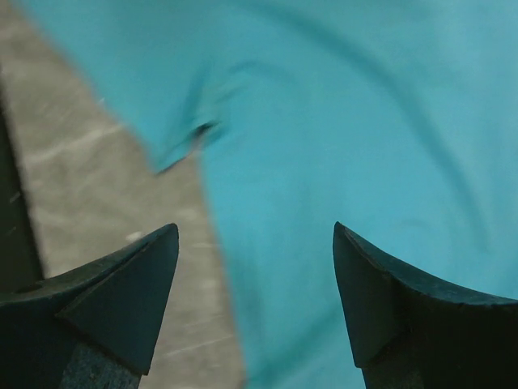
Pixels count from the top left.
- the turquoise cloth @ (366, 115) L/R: right
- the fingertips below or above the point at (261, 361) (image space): above
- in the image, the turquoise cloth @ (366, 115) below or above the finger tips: above
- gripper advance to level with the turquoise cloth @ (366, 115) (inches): 6.2
